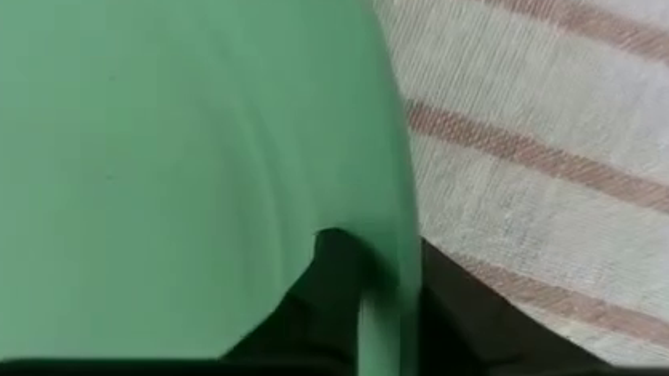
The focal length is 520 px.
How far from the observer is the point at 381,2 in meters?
0.122

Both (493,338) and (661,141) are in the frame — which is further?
(661,141)

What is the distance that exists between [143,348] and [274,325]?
86mm

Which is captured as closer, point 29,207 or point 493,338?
point 493,338

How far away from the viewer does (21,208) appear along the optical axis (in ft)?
0.426

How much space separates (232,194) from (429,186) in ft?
0.162

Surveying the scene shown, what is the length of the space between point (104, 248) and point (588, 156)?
0.125 metres

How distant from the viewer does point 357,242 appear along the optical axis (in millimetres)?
101

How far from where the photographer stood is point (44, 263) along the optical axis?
133 mm

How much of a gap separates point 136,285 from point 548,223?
0.107m

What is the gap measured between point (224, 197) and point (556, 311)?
9.2 centimetres

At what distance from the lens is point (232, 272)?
5.16 inches

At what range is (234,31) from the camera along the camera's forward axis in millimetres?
115

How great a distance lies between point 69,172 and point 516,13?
116mm

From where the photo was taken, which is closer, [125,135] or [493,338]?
[493,338]

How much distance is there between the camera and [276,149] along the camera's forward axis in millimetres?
120

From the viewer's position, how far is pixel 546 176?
132 mm

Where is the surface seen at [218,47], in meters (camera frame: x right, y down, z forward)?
(-0.027, -0.032, 0.117)

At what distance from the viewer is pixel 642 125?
129 millimetres

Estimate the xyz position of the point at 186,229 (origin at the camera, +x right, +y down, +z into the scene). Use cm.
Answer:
(-3.7, 1.0, 13.0)

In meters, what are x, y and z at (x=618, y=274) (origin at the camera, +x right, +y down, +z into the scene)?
(0.074, 0.023, 0.139)
